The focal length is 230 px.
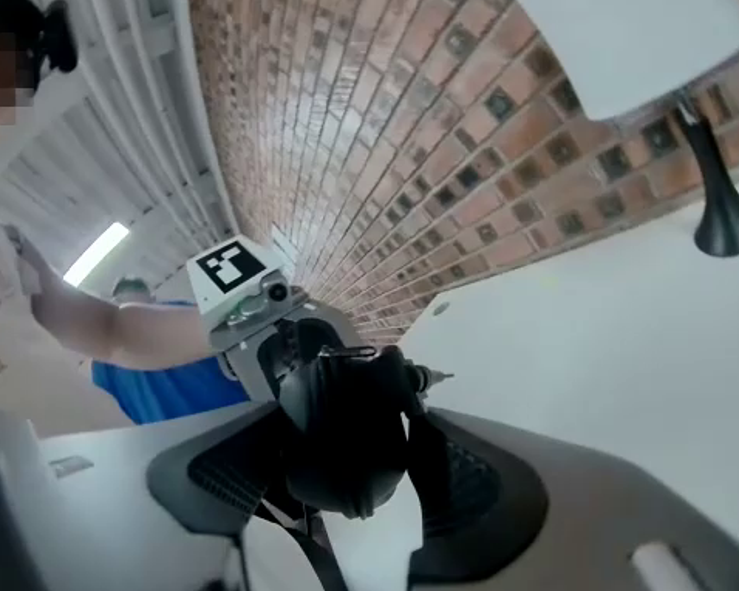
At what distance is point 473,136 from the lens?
377 millimetres

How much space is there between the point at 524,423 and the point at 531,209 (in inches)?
14.97

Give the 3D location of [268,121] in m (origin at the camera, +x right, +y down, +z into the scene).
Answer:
(-0.394, -0.709, 0.755)

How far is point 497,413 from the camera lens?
25.6cm

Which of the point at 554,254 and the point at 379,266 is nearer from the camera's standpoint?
the point at 554,254

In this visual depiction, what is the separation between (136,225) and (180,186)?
883 millimetres

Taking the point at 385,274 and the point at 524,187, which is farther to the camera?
the point at 385,274

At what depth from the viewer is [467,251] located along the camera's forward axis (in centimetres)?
58.4

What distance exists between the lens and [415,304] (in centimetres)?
94.1

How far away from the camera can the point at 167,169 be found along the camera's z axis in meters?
1.314

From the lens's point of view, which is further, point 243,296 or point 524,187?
point 524,187

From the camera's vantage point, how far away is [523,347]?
1.024 feet

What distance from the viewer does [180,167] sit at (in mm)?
1459

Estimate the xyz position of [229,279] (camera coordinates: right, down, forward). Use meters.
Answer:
(-0.126, -0.015, 0.188)

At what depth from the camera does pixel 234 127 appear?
96.8 cm

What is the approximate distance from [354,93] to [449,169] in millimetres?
299

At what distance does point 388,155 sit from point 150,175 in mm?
2086

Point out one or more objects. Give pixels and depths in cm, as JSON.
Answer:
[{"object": "case", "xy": [342, 433], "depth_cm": 9.3}]
